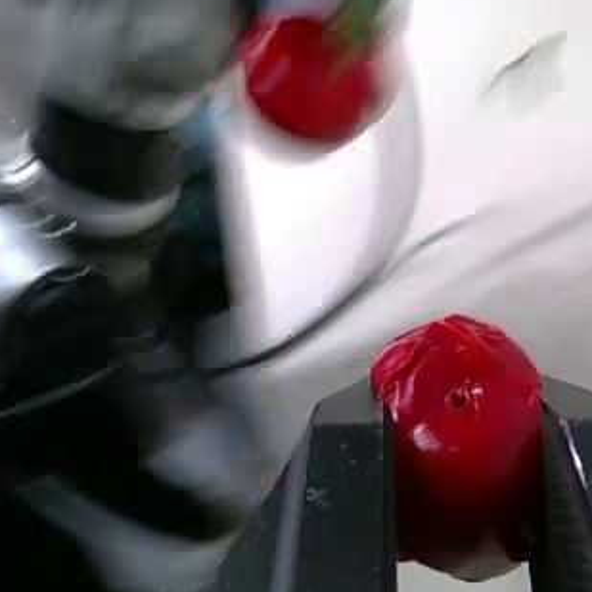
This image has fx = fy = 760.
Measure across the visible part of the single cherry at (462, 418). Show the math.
Actual size ~ 3.0 cm
Opposite edges: (446, 317), (488, 578)
Size in pixels = sqrt((488 - 446)**2 + (578 - 317)**2) = 264 px
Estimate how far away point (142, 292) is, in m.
0.365
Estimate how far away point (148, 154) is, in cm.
31.1
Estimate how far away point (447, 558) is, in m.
0.082
